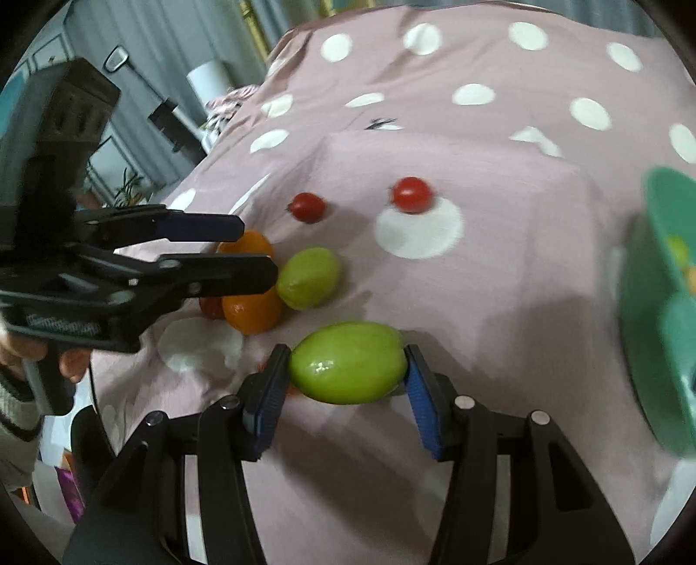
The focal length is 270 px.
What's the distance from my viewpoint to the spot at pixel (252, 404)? approximately 75mm
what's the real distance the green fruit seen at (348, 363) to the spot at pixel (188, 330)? approximately 145mm
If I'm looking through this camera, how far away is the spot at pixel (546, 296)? approximately 114mm
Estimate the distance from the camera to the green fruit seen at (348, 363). approximately 97mm
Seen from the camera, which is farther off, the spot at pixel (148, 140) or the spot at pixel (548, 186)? the spot at pixel (148, 140)
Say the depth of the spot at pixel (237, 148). approximately 422mm
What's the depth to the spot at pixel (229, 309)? approximately 163mm
